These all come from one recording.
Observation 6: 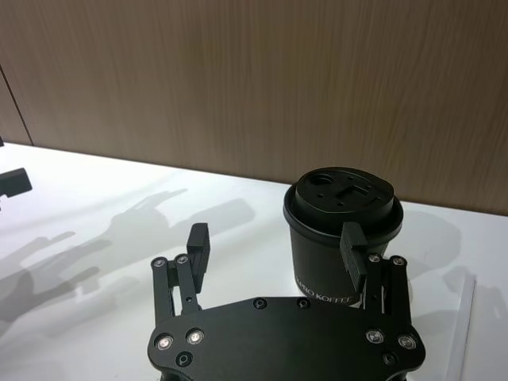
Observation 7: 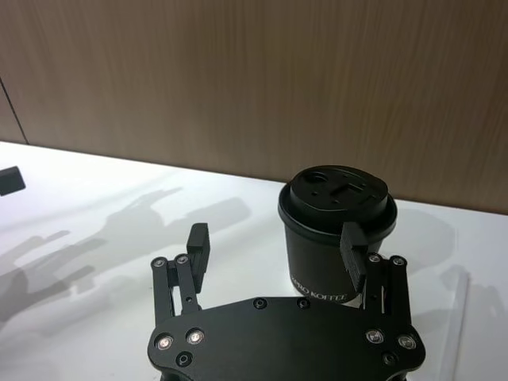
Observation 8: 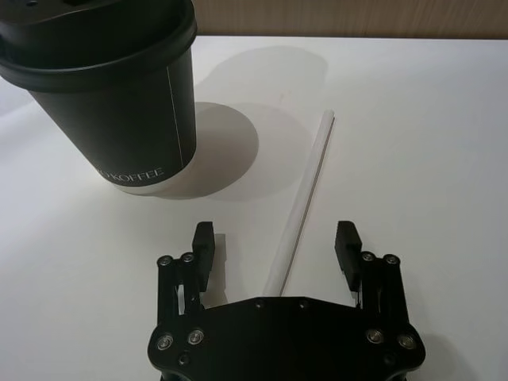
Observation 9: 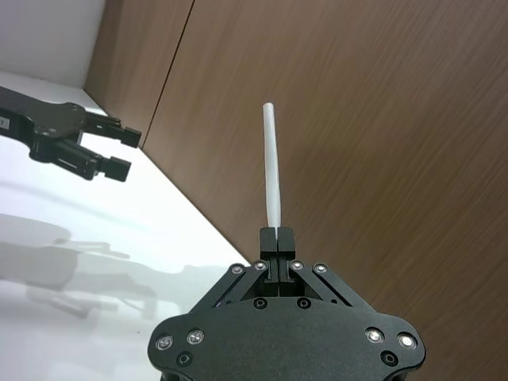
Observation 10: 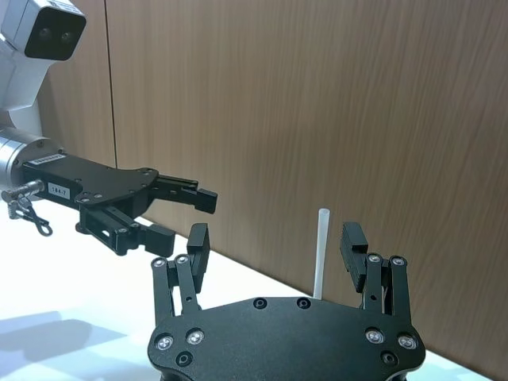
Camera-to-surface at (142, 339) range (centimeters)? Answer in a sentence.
The depth of the surface at (142, 339) is 38.7 centimeters.

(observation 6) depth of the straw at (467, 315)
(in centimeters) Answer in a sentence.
Looking through the camera, the straw at (467, 315) is about 26.4 centimeters away.

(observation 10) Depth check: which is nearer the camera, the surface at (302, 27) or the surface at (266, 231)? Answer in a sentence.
In the comparison between the surface at (302, 27) and the surface at (266, 231), the closer to the camera is the surface at (302, 27).

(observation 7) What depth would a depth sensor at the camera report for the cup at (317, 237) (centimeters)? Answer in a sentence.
The cup at (317, 237) sits 21.4 centimeters from the camera.

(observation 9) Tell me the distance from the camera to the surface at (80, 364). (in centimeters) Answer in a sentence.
The surface at (80, 364) has a depth from the camera of 28.3 centimeters.

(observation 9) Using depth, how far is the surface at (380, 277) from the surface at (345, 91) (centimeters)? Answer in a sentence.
The surface at (345, 91) lies at a distance from the surface at (380, 277) of about 24.9 centimeters.

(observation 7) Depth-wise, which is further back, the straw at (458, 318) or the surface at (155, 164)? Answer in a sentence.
Of the straw at (458, 318) and the surface at (155, 164), the one sitting further away is the surface at (155, 164).

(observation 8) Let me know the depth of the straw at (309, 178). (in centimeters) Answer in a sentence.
The camera's distance to the straw at (309, 178) comes out to 20.8 centimeters.

